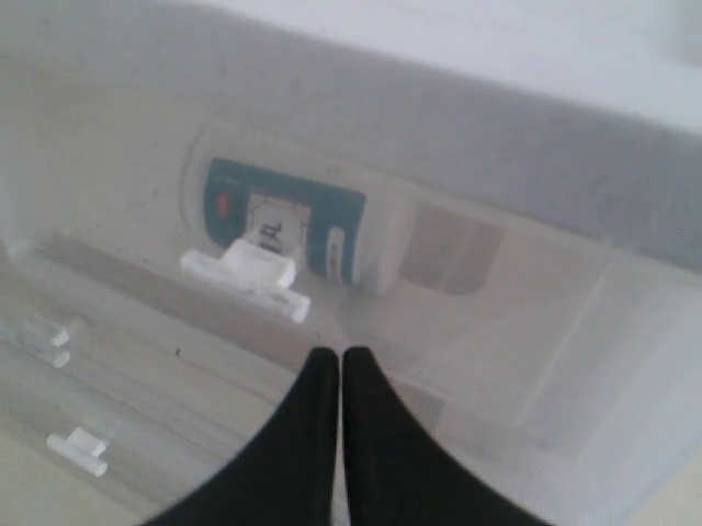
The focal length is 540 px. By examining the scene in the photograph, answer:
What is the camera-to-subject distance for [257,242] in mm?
118

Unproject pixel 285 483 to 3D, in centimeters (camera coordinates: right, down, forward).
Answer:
(-0.8, 3.0, 6.7)

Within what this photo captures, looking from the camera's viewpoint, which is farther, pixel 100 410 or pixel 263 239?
pixel 100 410

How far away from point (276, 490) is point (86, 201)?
0.340ft

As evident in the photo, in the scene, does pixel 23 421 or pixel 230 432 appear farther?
pixel 23 421

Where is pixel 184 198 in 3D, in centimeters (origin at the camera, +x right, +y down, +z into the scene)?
(-3.7, -1.0, 12.3)

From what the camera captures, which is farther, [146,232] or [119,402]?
[119,402]

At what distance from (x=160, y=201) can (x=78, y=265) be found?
0.05 metres

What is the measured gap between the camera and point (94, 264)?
0.15 metres

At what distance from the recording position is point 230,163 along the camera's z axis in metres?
0.11

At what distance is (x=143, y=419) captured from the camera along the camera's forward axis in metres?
0.20

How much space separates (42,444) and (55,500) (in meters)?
0.03

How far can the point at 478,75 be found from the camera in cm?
6.9

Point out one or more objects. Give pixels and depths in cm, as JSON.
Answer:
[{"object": "bottle", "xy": [286, 219], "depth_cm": 11.1}]

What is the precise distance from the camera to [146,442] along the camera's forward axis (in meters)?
0.20

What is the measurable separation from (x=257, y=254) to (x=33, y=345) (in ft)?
0.42

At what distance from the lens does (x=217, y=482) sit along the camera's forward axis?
6.7 centimetres

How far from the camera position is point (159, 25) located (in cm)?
8.2
